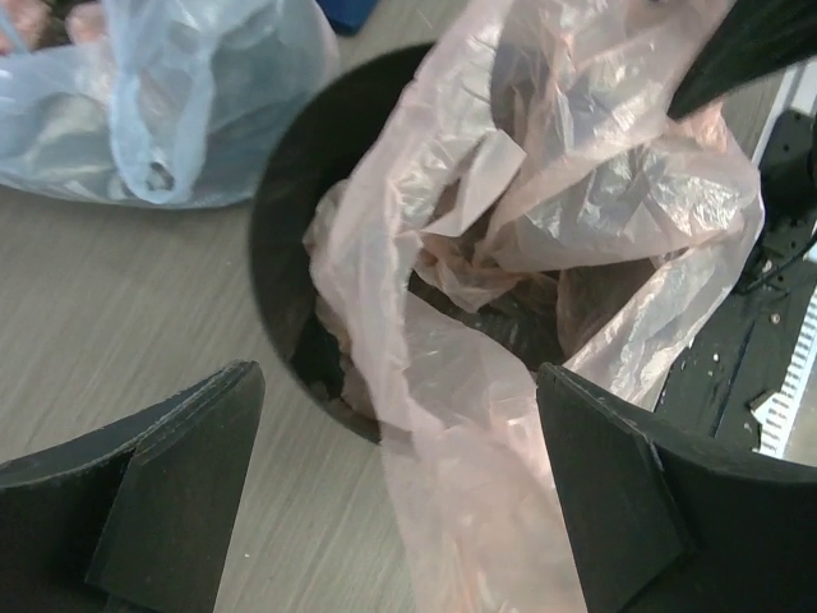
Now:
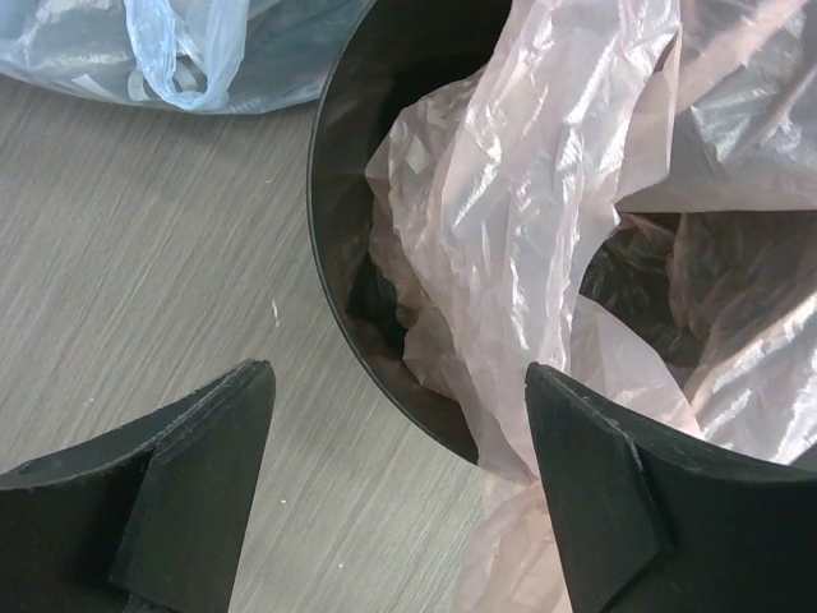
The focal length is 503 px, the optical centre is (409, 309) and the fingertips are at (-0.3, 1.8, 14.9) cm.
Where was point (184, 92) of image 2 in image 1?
[155, 190]
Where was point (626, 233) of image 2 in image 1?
[524, 284]
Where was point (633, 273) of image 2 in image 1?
[538, 319]
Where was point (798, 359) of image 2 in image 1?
[613, 355]
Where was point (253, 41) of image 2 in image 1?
[212, 150]
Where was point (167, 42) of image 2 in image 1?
[143, 153]
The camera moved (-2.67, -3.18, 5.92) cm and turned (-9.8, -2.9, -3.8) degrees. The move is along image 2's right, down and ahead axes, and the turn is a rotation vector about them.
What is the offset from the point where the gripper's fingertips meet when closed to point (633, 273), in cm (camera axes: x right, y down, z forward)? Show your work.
Same point in image 1: (538, 319)
Lens distortion: small
Without the rotation = (538, 319) rotated by (9.8, 2.9, 3.8) degrees = (569, 242)
Parallax in x = 569 - 633 = -64 px
Pixels from centre = 569 - 409 = 160 px
Depth = (focal length * move right - pixels from centre * move ahead) / parallax = (503 * (-2.67) - 160 * 5.92) / (-64) = (-1343.01 - 947.2) / (-64) = -2290.21 / (-64) = 35.8 cm
Right of the camera ≈ 16.1 cm
Down from the camera ≈ -2.5 cm
From the fingertips = (right, down, depth) - fingertips = (16.1, -2.5, 35.8) - (-0.3, 1.8, 14.9) = (16.4, -4.3, 20.9) cm
If I closed now, would that point be between the fingertips? no
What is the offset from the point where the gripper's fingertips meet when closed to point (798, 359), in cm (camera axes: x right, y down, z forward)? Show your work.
Same point in image 1: (613, 355)
Lens distortion: small
Without the rotation = (613, 355) rotated by (9.8, 2.9, 3.8) degrees = (642, 283)
Parallax in x = 642 - 798 = -156 px
Pixels from centre = 642 - 409 = 233 px
Depth = (focal length * move right - pixels from centre * move ahead) / parallax = (503 * (-2.67) - 233 * 5.92) / (-156) = (-1343.01 - 1379.36) / (-156) = -2722.37 / (-156) = 17.5 cm
Right of the camera ≈ 13.8 cm
Down from the camera ≈ 1.8 cm
From the fingertips = (right, down, depth) - fingertips = (13.8, 1.8, 17.5) - (-0.3, 1.8, 14.9) = (14.1, 0.0, 2.6) cm
If I closed now, would that point be between the fingertips? no
